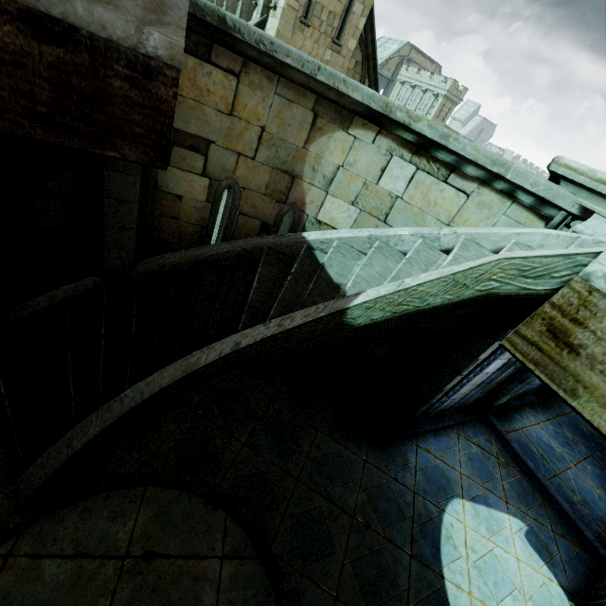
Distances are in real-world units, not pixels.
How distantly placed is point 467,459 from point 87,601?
6.23 m

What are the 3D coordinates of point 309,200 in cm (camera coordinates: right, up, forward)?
(9, 151, 445)

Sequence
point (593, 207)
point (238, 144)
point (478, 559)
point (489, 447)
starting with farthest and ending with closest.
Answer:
point (489, 447) > point (478, 559) > point (238, 144) > point (593, 207)

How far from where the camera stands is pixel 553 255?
4.43 feet

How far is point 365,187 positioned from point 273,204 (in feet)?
4.44

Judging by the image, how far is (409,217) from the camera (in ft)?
13.7

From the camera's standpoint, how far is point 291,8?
11570 millimetres

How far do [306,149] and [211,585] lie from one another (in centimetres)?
527

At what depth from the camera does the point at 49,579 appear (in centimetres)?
287

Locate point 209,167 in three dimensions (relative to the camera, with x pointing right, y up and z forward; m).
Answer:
(-1.28, 1.86, 4.14)

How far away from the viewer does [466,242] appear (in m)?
3.35

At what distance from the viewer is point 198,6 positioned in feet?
9.92

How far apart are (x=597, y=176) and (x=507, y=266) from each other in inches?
103

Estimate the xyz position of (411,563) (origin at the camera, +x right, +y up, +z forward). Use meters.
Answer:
(1.51, -3.63, 4.21)

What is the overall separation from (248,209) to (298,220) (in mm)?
774

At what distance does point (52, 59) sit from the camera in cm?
103

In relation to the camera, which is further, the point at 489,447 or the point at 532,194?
the point at 489,447

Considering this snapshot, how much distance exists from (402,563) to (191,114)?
6.52 meters

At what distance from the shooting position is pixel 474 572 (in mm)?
4465

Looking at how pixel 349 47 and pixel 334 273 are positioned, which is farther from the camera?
pixel 349 47

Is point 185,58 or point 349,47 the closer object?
point 185,58

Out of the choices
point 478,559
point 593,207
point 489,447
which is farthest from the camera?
point 489,447

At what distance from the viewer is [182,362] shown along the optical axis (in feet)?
9.57
